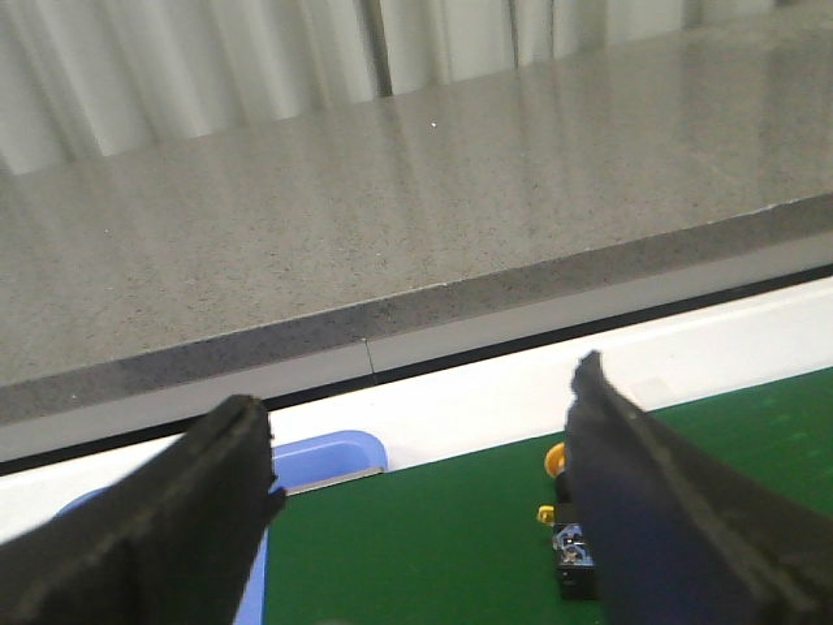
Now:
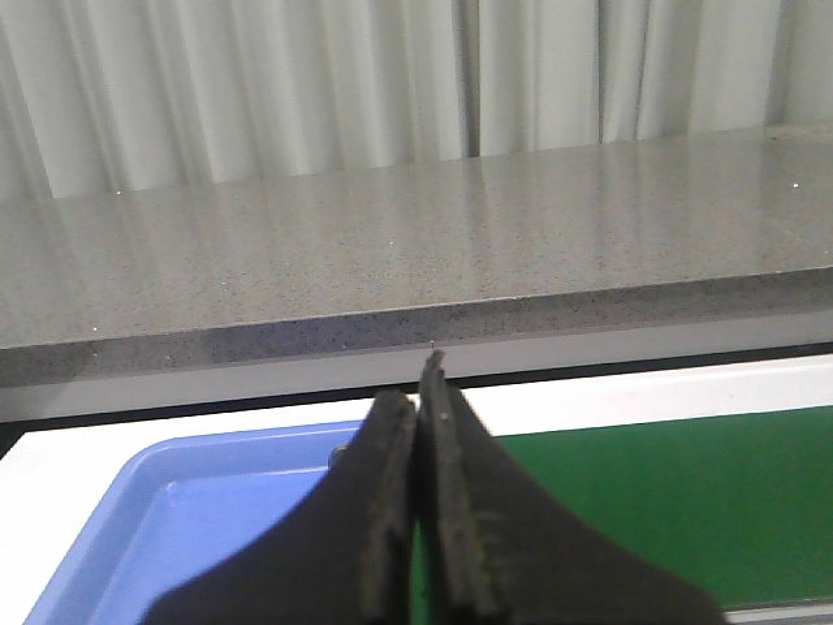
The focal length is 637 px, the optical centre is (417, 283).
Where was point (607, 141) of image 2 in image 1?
[523, 63]
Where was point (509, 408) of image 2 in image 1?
[450, 402]
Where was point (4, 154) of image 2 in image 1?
out of view
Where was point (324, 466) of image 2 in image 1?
hidden
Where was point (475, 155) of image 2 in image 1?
[388, 94]
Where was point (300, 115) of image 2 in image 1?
[187, 70]
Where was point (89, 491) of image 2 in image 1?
hidden
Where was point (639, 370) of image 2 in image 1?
[579, 334]
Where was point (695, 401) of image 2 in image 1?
[637, 365]
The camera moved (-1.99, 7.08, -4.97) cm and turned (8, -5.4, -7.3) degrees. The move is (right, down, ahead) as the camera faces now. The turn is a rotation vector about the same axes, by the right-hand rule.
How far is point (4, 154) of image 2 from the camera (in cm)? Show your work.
Same point in image 1: out of view, so can't triangulate
Depth by eye: about 120.6 cm
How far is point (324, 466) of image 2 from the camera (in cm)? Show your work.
Same point in image 1: hidden, so can't triangulate
Depth by eye: about 54.3 cm
